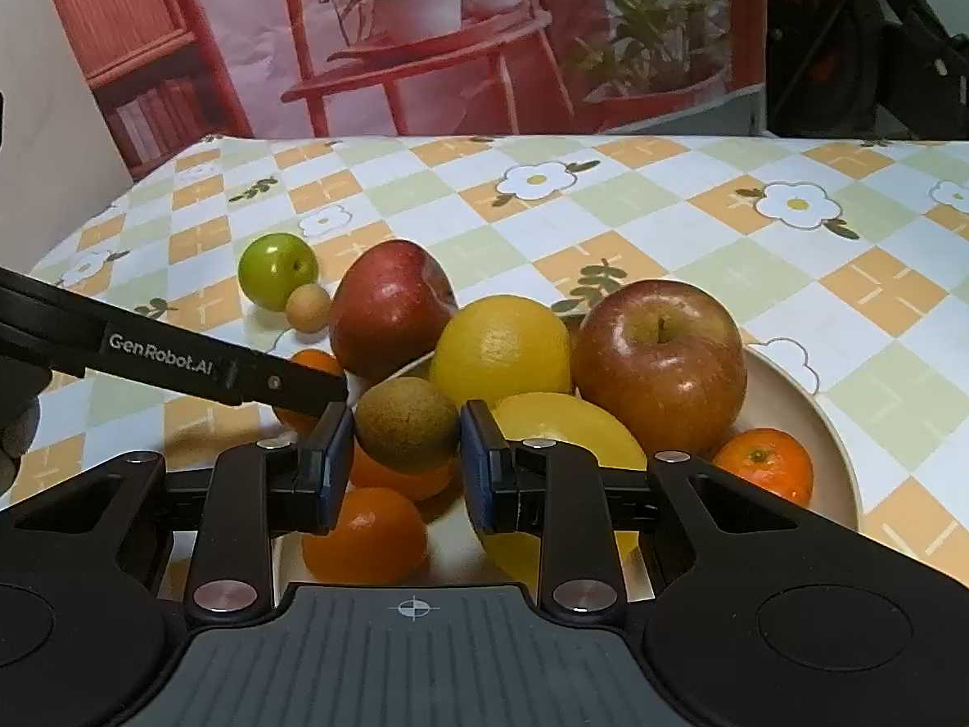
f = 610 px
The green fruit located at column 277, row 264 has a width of 4.6cm.
